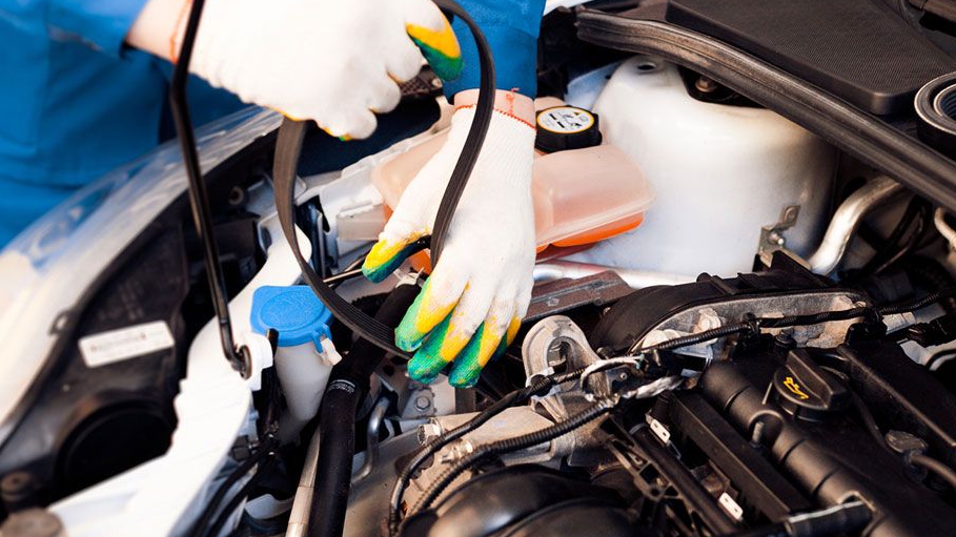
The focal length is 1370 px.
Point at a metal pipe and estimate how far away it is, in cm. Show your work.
Position in the image: (849, 222)
Edge pixels: (813, 272), (886, 176)
Apparent span = √((886 − 813)² + (272 − 176)²) = 121 px
Real span ≈ 9.1 cm
Depth = focal length × real span / apparent span = 1370 × 9.1 / 121 = 103.0 cm
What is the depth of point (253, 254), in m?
0.90
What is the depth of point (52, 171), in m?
0.94
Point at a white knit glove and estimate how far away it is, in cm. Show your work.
Position in the image: (469, 247)
Edge pixels: (431, 378), (502, 93)
Apparent span = √((502 − 431)² + (378 − 93)²) = 294 px
Real span ≈ 19.7 cm
Depth = focal length × real span / apparent span = 1370 × 19.7 / 294 = 91.8 cm
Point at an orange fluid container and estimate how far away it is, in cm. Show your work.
Position in the image: (558, 191)
Edge pixels: (377, 171), (652, 201)
Apparent span = √((652 − 377)² + (201 − 171)²) = 277 px
Real span ≈ 20.7 cm
Depth = focal length × real span / apparent span = 1370 × 20.7 / 277 = 102.4 cm
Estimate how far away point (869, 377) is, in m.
0.87
